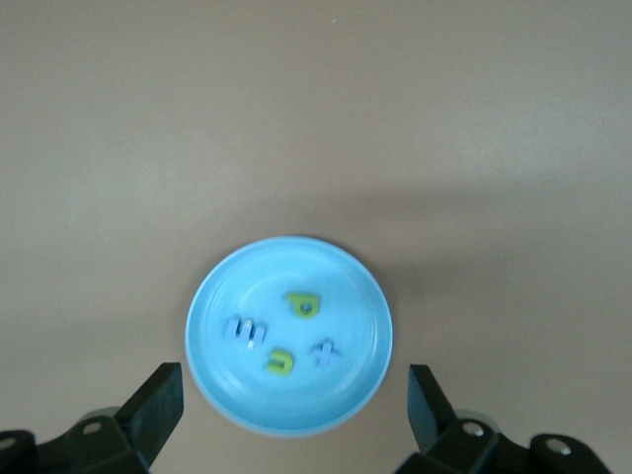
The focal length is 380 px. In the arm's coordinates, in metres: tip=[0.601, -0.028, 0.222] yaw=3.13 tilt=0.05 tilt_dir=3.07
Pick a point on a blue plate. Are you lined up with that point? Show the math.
Blue plate: pixel (222, 379)
Spot straight below the gripper: (298, 283)
Gap right in the picture ≈ -0.081 m
Gap up in the picture ≈ -0.098 m
Picture right, in the arm's axes = (cos(yaw), sin(yaw)) = (cos(3.13), sin(3.13)) = (-1.000, 0.012)
Picture up, in the arm's axes = (-sin(yaw), cos(yaw)) = (-0.012, -1.000)
Move = gap right × picture right + gap up × picture up = -0.081 × (-1.000, 0.012) + (-0.098) × (-0.012, -1.000) = (0.082, 0.097) m
New position = tip + move = (0.601, -0.028) + (0.082, 0.097) = (0.683, 0.069) m
Distance to move = √(0.082² + 0.097²) = 0.127 m
Lined up (within 0.02 m)? 0.127 ≥ 0.02, so no
